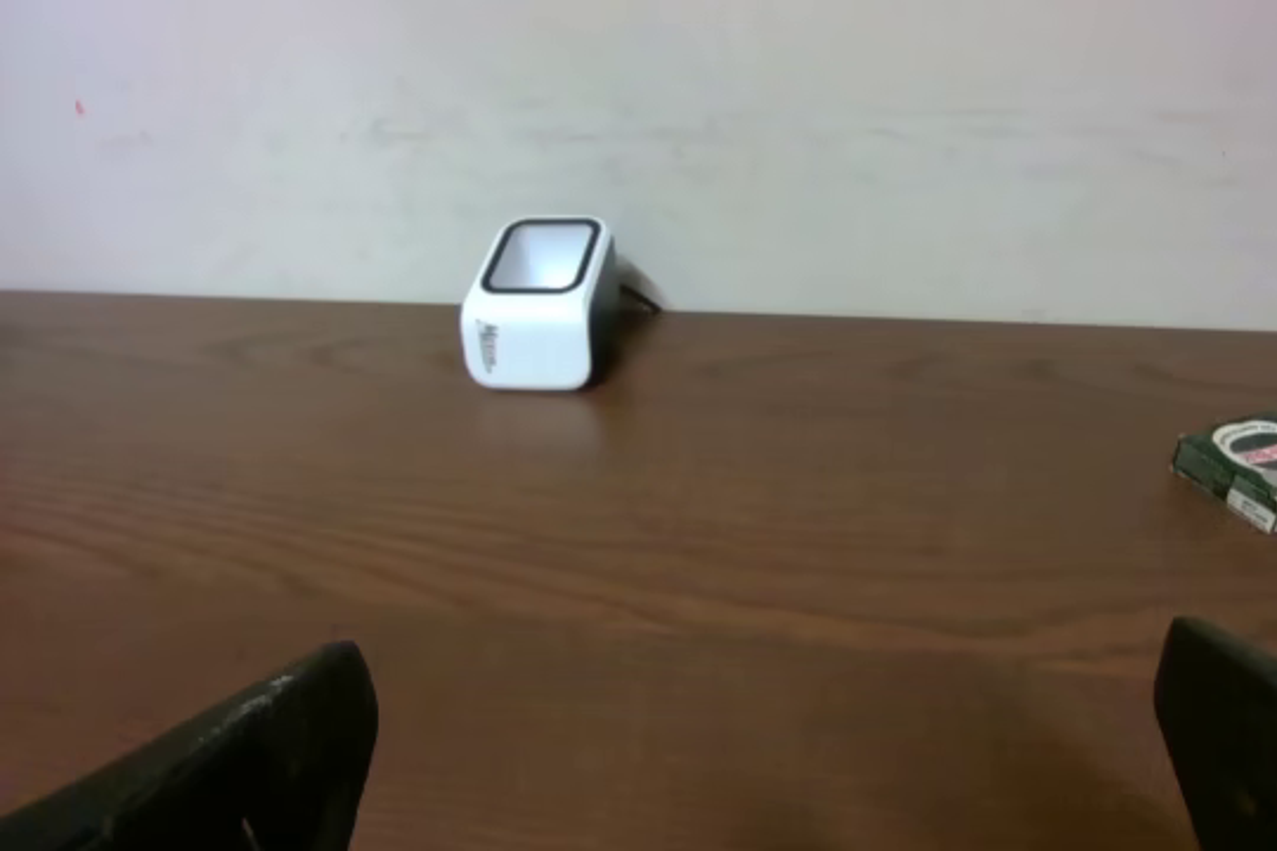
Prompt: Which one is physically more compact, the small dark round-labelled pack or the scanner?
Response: the small dark round-labelled pack

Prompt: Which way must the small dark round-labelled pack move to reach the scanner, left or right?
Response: left

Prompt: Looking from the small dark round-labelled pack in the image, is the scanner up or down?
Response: up

